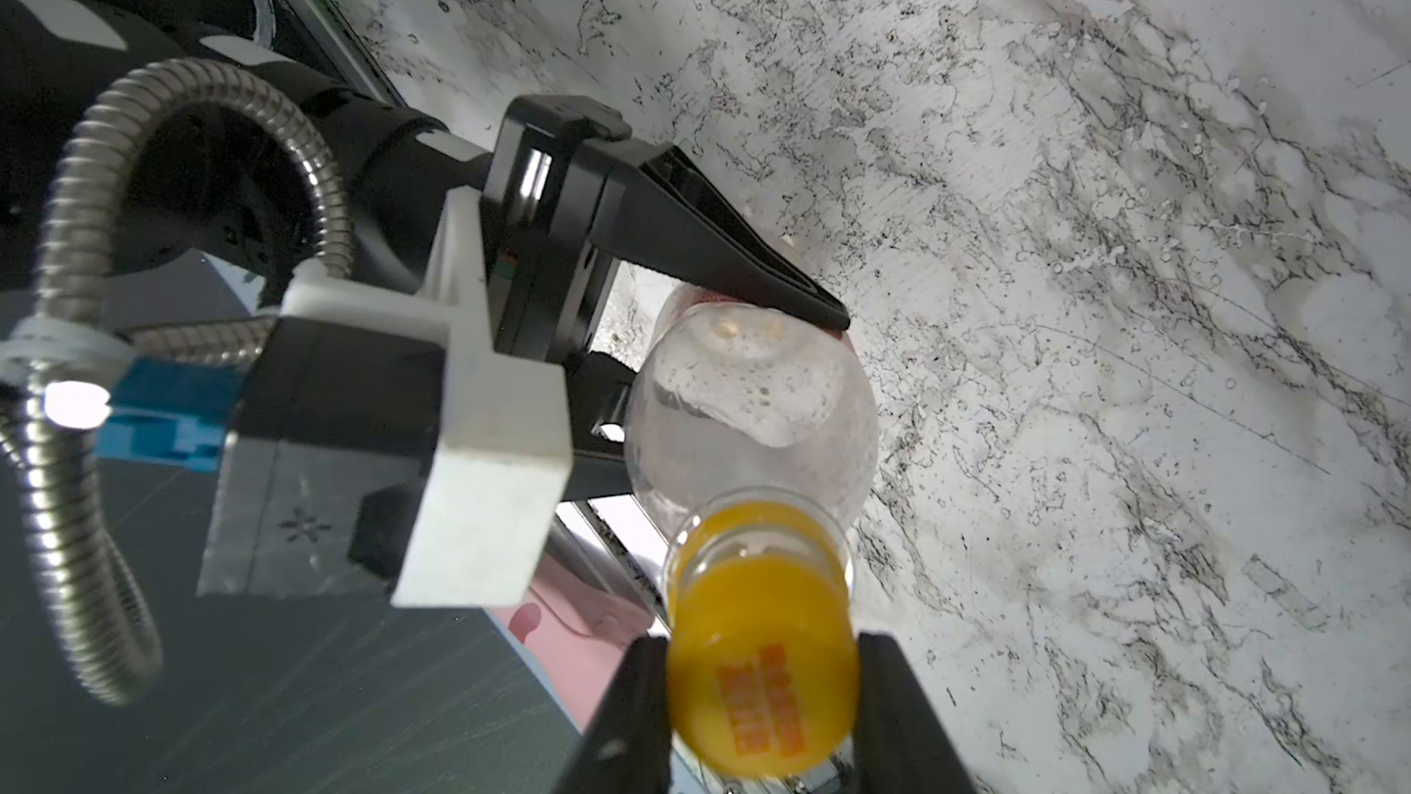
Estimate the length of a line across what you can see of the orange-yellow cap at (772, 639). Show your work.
True size ≈ 2.5 cm
Edge pixels: (671, 639), (854, 639)
Size in pixels = 854 - 671 = 183 px
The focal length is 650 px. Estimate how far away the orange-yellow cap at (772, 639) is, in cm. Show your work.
Depth = focal length · true size / size in pixels = 650 · 2.5 / 183 = 8.9 cm
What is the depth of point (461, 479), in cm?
9.8
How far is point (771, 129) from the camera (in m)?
0.326
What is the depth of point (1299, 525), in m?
0.354
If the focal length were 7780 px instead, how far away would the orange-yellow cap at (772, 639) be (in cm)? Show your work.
Depth = focal length · true size / size in pixels = 7780 · 2.5 / 183 = 106.3 cm
